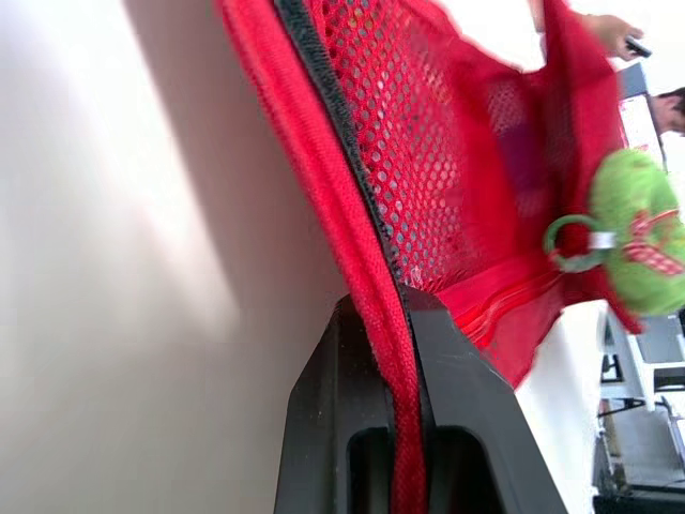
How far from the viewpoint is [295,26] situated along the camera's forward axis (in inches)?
2.60

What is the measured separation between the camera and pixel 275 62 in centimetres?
6.7

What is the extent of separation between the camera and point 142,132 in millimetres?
81

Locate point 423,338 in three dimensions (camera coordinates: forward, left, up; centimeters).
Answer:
(6.6, -1.2, -1.2)

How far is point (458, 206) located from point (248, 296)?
8.5 cm

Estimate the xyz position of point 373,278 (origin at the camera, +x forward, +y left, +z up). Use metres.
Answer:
(0.065, -0.004, -0.003)

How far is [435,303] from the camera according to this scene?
7.5cm

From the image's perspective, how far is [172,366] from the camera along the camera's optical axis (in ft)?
0.247

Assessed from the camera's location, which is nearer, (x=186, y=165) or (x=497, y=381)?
(x=497, y=381)

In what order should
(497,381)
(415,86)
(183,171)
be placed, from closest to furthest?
1. (497,381)
2. (183,171)
3. (415,86)

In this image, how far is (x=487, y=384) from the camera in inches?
2.39

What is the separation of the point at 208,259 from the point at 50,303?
1.10 inches

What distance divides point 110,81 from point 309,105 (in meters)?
0.041

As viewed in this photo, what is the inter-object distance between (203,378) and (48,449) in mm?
25

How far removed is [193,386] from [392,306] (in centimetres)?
4.0

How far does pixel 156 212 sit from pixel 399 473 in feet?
0.205

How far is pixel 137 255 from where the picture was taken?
7.5 cm

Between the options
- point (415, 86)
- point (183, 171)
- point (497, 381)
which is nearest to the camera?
point (497, 381)

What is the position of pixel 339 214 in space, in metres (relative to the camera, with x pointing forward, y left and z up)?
(0.065, 0.001, 0.007)

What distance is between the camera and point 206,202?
0.087 metres

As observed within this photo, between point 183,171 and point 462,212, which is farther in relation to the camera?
point 462,212

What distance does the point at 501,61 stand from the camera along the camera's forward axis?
0.645 feet

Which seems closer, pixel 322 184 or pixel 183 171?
pixel 322 184
